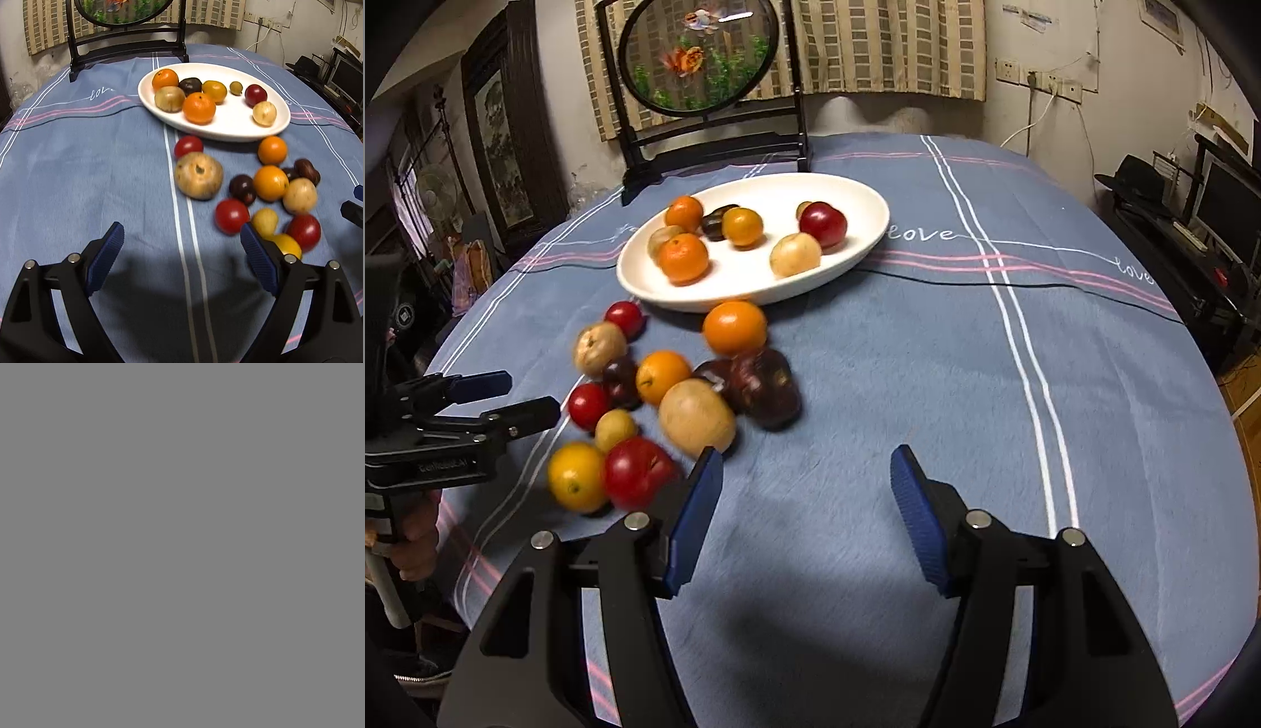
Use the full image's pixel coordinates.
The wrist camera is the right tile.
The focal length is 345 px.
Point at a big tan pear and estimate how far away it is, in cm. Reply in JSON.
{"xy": [697, 418], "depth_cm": 15.0}
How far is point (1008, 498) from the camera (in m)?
0.133
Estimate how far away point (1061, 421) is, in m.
0.153
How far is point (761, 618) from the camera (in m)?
0.113
